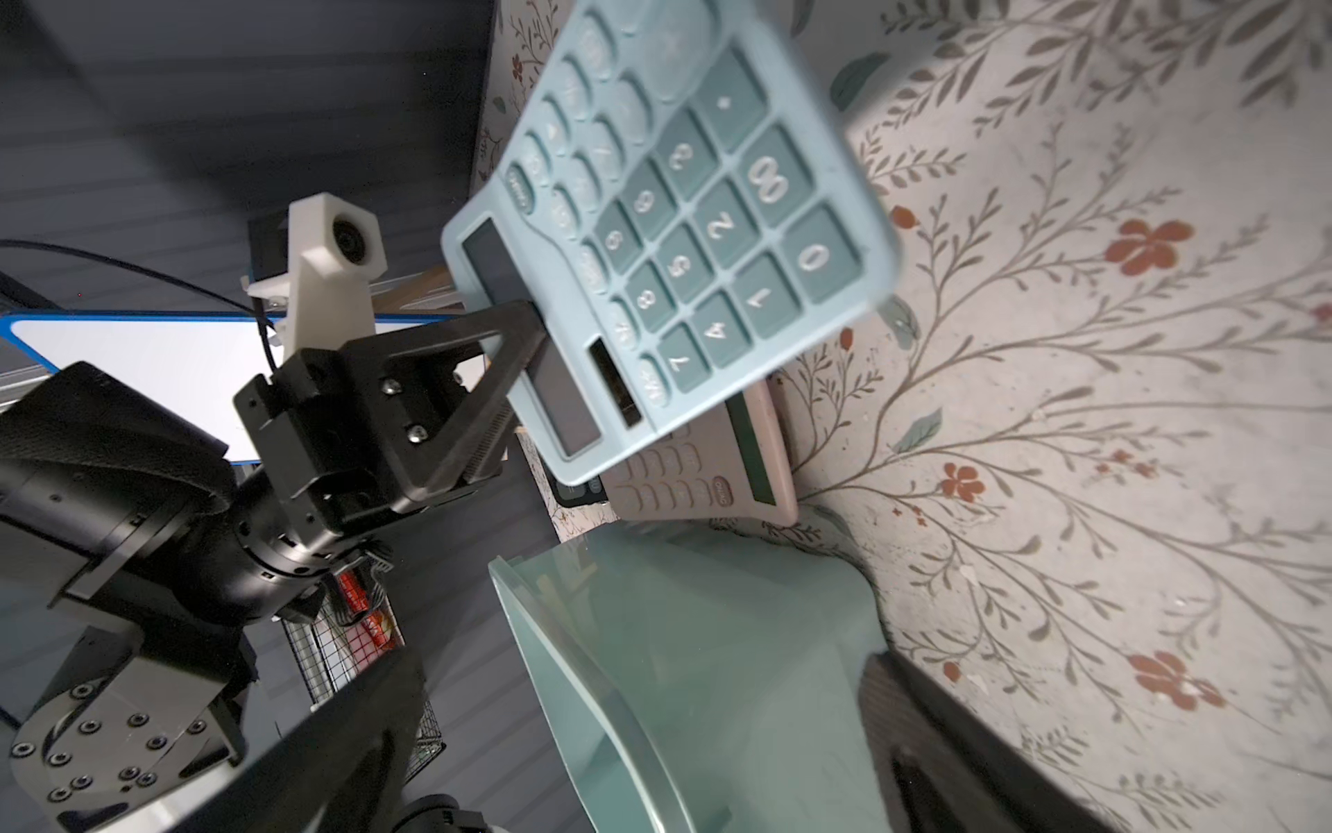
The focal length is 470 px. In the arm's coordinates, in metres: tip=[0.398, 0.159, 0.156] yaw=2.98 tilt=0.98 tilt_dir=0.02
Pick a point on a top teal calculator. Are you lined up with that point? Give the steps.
Top teal calculator: pixel (677, 212)
Going straight down, the gripper lands at: (1001, 415)
Gap right in the picture ≈ -0.077 m
Gap up in the picture ≈ 0.059 m
Picture right, in the arm's axes = (cos(yaw), sin(yaw)) = (cos(2.98), sin(2.98)) = (-0.987, 0.161)
Picture up, in the arm's axes = (-sin(yaw), cos(yaw)) = (-0.161, -0.987)
Move = gap right · picture right + gap up · picture up = -0.077 · (-0.987, 0.161) + 0.059 · (-0.161, -0.987) = (0.067, -0.071) m
Goal = tip + move = (0.398, 0.159) + (0.067, -0.071) = (0.465, 0.088) m
Distance to move = √(0.067² + (-0.071)²) = 0.098 m
Lined up (within 0.02 m)? 0.098 ≥ 0.02, so no
